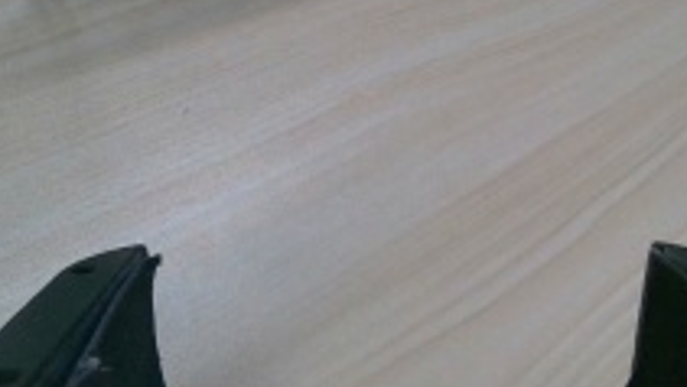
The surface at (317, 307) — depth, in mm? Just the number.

162

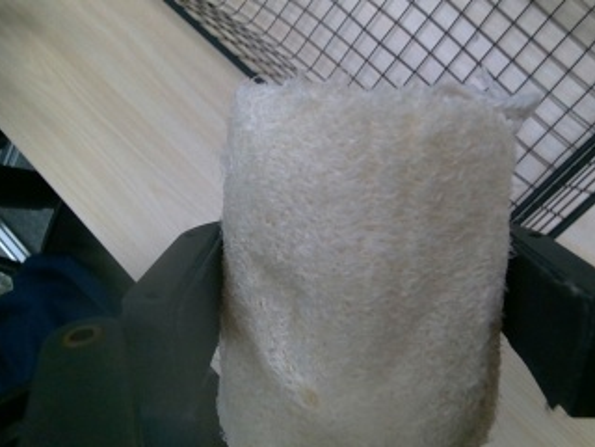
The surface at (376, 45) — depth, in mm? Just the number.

233

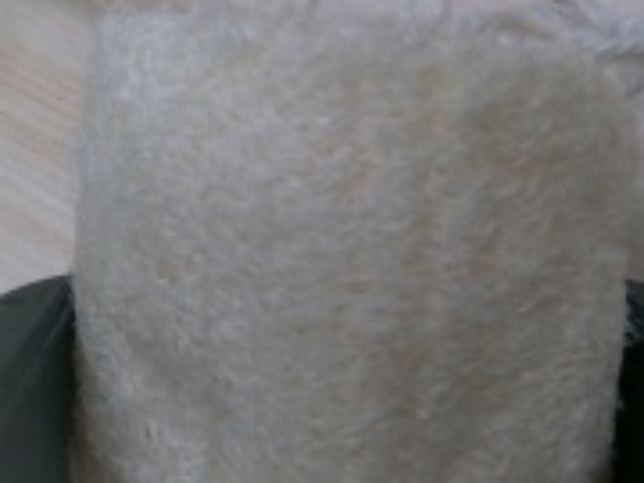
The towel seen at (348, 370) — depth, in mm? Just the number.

70

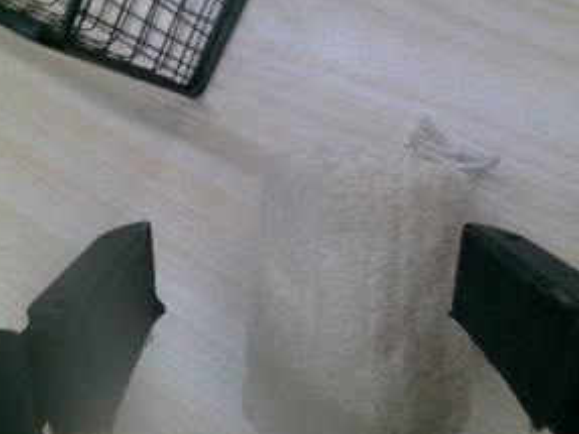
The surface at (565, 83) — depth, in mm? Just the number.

146

